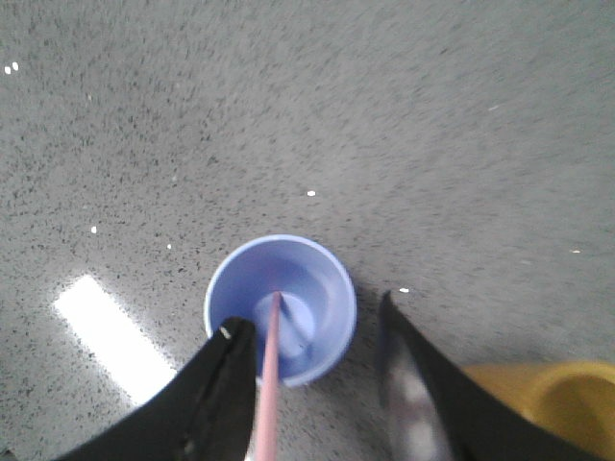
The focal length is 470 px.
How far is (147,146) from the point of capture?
38.2 cm

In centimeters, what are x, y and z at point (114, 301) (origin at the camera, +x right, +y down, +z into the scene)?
(-13.7, 5.9, 34.3)

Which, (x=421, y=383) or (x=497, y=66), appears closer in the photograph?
(x=421, y=383)

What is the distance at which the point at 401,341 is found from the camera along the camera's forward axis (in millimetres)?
96

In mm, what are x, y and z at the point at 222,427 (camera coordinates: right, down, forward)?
(-14, 37, 83)

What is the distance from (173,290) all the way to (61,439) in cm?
11.8

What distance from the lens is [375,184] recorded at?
1.259ft

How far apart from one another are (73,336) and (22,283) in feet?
0.180

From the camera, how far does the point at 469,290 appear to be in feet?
1.187

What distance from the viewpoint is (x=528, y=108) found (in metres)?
0.414

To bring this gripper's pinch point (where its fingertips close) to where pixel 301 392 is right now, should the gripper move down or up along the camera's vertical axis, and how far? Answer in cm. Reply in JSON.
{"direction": "down", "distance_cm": 8.9}

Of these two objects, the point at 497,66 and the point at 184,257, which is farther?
the point at 497,66

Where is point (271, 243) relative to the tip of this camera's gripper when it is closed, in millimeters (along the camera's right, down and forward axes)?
(-21, -19, 140)

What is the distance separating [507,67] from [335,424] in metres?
0.333

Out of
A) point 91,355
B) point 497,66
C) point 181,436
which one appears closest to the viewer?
point 181,436

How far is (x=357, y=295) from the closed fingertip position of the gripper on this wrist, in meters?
0.243

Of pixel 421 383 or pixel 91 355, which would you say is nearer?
pixel 421 383

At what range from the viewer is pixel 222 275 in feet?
0.819

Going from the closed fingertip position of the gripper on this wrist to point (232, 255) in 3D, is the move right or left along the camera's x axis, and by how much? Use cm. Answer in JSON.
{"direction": "left", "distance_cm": 4.1}

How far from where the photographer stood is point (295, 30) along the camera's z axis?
42.3cm

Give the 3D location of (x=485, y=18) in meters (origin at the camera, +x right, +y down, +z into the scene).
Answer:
(0.167, -0.184, 0.439)

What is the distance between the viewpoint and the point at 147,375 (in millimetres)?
330

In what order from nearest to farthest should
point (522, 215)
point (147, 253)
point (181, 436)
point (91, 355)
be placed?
point (181, 436) < point (91, 355) < point (147, 253) < point (522, 215)

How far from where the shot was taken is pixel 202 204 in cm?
37.0

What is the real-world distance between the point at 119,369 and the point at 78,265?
82 millimetres

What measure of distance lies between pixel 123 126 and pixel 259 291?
181 millimetres

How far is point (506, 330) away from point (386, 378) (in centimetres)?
28.7
